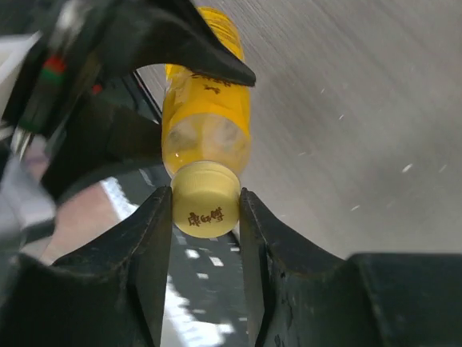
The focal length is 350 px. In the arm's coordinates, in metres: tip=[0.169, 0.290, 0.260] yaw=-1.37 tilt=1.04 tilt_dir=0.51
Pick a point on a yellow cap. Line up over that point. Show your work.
Yellow cap: pixel (205, 183)
Spot straight below the gripper: (205, 195)
Gap right in the image ≈ 0.005 m
Gap up in the image ≈ 0.005 m
Image right, in the arm's axes = (cos(yaw), sin(yaw)) = (cos(-1.37), sin(-1.37)) = (0.199, -0.980)
Image up, in the arm's axes = (-sin(yaw), cos(yaw)) = (0.980, 0.199)
Move = gap right × image right + gap up × image up = 0.005 × (0.199, -0.980) + 0.005 × (0.980, 0.199) = (0.006, -0.004) m
Goal = tip + move = (0.169, 0.290) + (0.006, -0.004) = (0.175, 0.286) m
Length of the move = √(0.006² + (-0.004)²) = 0.007 m
Lined up before moving (within 0.02 m)? 0.007 < 0.02, so yes
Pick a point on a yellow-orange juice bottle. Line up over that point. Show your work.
Yellow-orange juice bottle: pixel (205, 122)
Spot straight below the gripper: (205, 195)
Gap right in the image ≈ -0.007 m
Gap up in the image ≈ 0.034 m
Image right, in the arm's axes = (cos(yaw), sin(yaw)) = (cos(-1.37), sin(-1.37)) = (0.199, -0.980)
Image up, in the arm's axes = (-sin(yaw), cos(yaw)) = (0.980, 0.199)
Move = gap right × image right + gap up × image up = -0.007 × (0.199, -0.980) + 0.034 × (0.980, 0.199) = (0.032, 0.014) m
Goal = tip + move = (0.169, 0.290) + (0.032, 0.014) = (0.201, 0.304) m
Length of the move = √(0.032² + 0.014²) = 0.035 m
Lined up before moving (within 0.02 m)? 0.035 ≥ 0.02, so no
